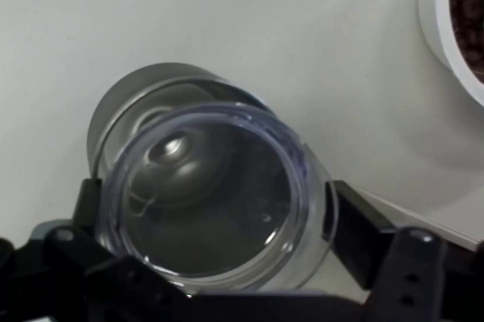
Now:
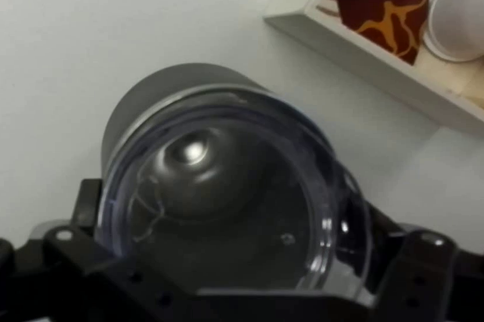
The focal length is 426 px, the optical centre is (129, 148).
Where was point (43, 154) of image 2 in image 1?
out of view
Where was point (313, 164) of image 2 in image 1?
moved
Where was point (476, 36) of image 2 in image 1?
out of view
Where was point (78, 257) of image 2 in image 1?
on the gripper
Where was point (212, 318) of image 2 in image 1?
on the gripper
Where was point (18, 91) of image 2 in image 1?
out of view
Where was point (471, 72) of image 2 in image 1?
out of view
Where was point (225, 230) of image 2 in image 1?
moved
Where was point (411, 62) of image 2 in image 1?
out of view
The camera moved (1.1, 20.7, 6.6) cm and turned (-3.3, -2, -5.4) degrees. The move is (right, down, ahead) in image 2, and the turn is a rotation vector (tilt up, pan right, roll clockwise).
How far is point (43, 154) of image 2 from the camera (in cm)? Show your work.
Same point in image 1: out of view, so can't triangulate
Estimated depth ~ 26.5 cm
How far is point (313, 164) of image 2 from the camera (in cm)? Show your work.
Same point in image 1: it moved, so can't triangulate
Estimated depth ~ 15.3 cm
